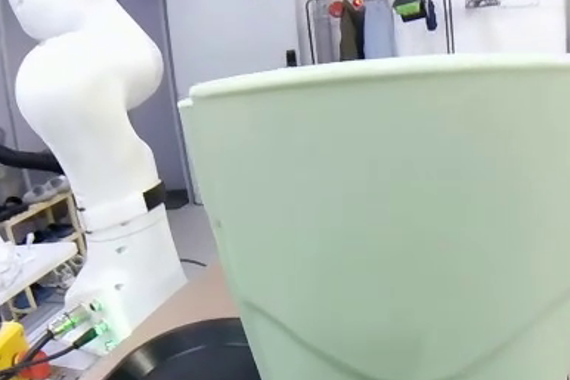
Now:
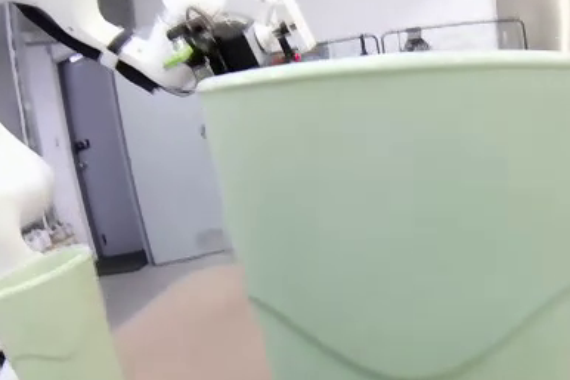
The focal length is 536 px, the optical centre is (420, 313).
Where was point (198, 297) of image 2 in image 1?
hidden
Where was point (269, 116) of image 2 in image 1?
on the gripper
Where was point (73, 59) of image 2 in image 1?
out of view
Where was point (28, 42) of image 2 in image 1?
out of view
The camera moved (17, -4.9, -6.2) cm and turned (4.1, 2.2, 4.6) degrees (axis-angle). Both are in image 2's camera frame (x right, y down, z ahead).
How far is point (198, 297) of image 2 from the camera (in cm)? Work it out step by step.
In image 1: hidden, so can't triangulate
Depth by eye ~ 67.5 cm
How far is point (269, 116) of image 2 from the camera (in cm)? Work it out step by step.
In image 1: it moves with the camera, so can't triangulate
Depth by eye ~ 6.5 cm
